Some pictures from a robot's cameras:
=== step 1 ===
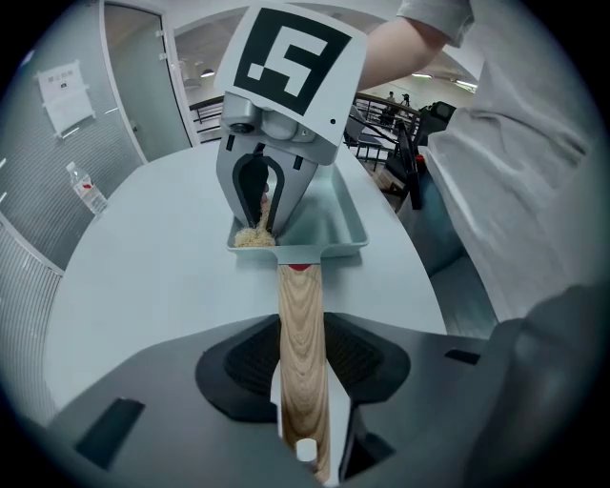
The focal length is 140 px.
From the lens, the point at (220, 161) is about 117 millimeters away.
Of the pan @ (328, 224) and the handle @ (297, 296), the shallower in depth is the handle.
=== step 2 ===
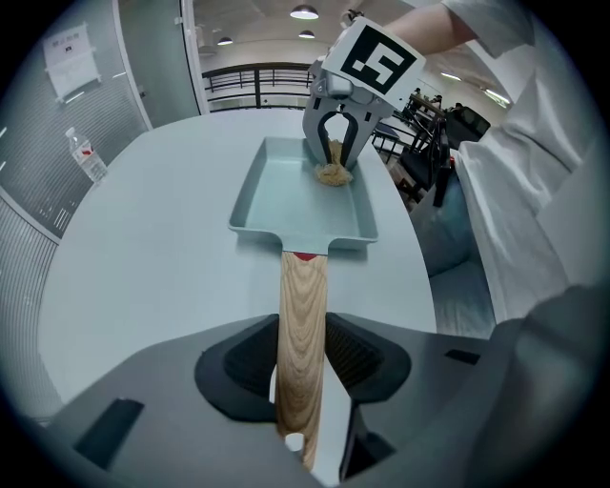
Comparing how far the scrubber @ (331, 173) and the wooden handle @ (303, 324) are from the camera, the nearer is the wooden handle.
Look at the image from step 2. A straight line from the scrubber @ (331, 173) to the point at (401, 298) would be 192 millimeters long.
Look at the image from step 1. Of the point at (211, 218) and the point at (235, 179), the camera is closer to the point at (235, 179).
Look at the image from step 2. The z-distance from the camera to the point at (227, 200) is 179 millimeters.
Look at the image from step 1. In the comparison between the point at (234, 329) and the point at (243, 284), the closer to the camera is the point at (234, 329).
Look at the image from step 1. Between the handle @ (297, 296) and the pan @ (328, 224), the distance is 124 millimeters.
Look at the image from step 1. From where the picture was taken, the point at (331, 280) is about 154 millimeters away.
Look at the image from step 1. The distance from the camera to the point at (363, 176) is 272 millimeters.
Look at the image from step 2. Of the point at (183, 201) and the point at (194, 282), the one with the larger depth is the point at (183, 201).
